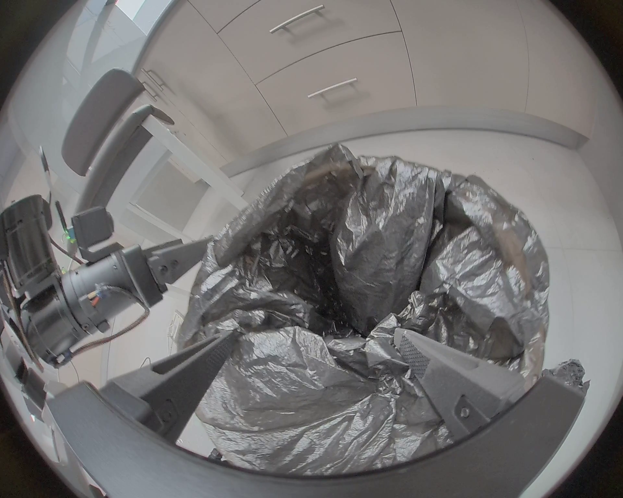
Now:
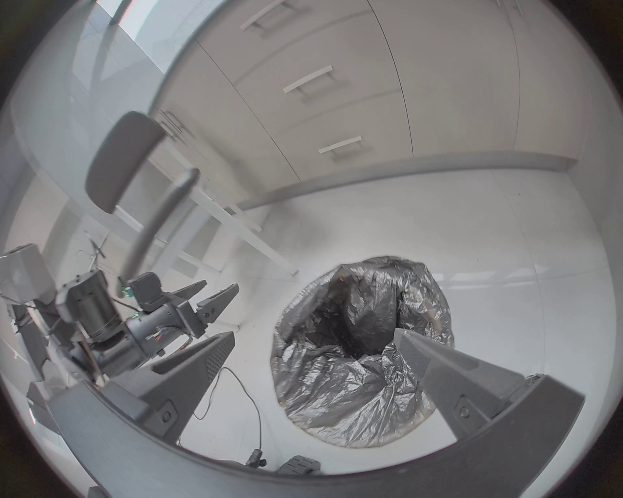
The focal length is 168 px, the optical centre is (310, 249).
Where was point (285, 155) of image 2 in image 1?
[270, 104]
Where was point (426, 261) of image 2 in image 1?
hidden
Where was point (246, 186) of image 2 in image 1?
[228, 147]
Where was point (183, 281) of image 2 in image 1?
hidden
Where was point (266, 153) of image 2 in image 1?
[250, 103]
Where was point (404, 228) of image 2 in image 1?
hidden
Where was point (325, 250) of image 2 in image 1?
hidden
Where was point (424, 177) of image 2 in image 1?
[428, 134]
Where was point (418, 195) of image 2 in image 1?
[422, 150]
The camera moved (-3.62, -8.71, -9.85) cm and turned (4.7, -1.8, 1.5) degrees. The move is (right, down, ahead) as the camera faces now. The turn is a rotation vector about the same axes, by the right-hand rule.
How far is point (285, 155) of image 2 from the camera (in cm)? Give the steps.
Match in image 1: (270, 104)
Lens distortion: too large to triangulate
Depth by eye ≈ 60.0 cm
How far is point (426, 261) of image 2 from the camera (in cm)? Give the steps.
Match in image 1: hidden, so can't triangulate
Depth by eye ≈ 41.0 cm
